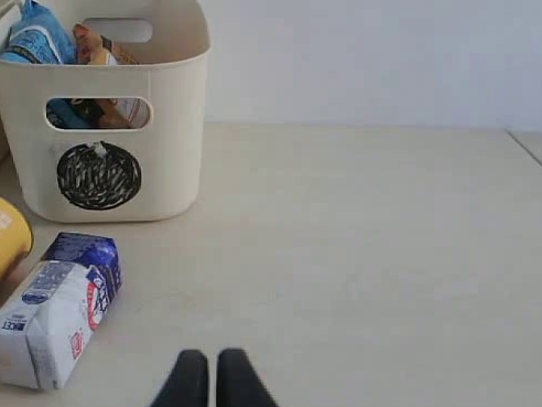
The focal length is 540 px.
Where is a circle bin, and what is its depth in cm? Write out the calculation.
Pixel: (160, 153)
Edges: (0, 111), (204, 111)
Size in pixels = 204 - 0 = 204 px
Physical size ≈ 15.8 cm
Depth = focal length · physical size / size in pixels = 540 · 15.8 / 204 = 41.8 cm
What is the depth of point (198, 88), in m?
0.427
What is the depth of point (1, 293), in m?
0.403
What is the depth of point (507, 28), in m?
0.599
